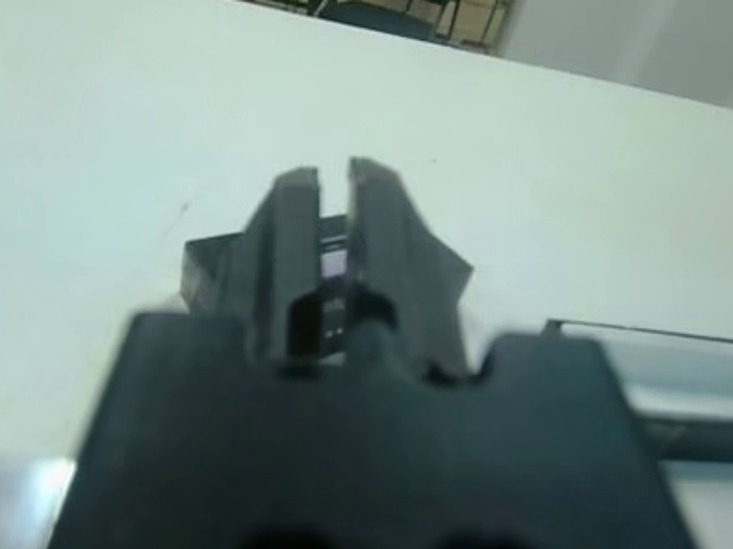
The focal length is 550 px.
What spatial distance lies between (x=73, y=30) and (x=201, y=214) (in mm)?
277

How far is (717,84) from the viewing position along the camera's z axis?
2.405 m

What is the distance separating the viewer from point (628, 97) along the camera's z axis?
0.675 meters

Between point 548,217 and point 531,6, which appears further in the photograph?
point 531,6

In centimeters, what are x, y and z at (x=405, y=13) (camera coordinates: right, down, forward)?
(16.9, -111.9, 227.2)

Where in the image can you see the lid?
(212,271)

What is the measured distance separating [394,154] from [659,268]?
0.584ft

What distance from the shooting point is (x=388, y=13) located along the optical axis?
2177 millimetres

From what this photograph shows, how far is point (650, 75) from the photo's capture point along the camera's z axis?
2.411m

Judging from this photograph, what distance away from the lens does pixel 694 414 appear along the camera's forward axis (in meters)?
0.208

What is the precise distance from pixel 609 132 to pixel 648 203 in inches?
5.88

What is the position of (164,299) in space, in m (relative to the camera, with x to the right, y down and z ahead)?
(-0.080, 0.010, 0.213)

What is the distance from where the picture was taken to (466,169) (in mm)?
389

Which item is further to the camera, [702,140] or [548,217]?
[702,140]

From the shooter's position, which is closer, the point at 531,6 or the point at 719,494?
the point at 719,494

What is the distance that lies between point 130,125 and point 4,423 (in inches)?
8.32

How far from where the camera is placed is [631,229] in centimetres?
37.5

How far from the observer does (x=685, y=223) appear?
1.337 feet
